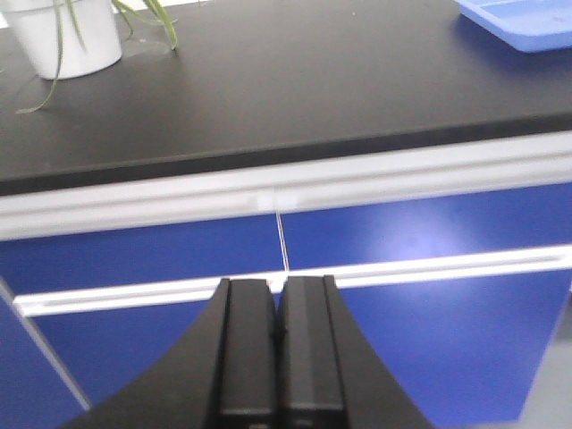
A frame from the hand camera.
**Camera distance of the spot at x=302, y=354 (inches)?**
3in

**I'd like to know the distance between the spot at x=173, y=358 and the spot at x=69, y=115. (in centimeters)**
56cm

